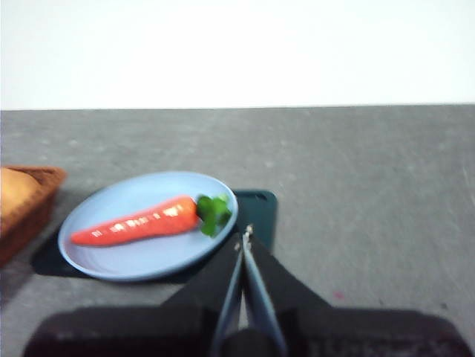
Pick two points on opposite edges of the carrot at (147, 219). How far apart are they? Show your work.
Actual span ~ 14.7 cm
Endpoints: (97, 224), (229, 212)
Span in the image = sqrt((229 - 97)**2 + (224 - 212)**2) = 133 px
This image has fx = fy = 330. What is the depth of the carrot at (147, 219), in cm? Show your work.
Depth = focal length * actual span / span in the image = 330 * 14.7 / 133 = 36.5 cm
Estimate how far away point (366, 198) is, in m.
0.434
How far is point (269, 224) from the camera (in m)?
0.395
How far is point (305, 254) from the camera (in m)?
0.357
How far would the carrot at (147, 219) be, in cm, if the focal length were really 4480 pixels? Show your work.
Depth = focal length * actual span / span in the image = 4480 * 14.7 / 133 = 495.2 cm
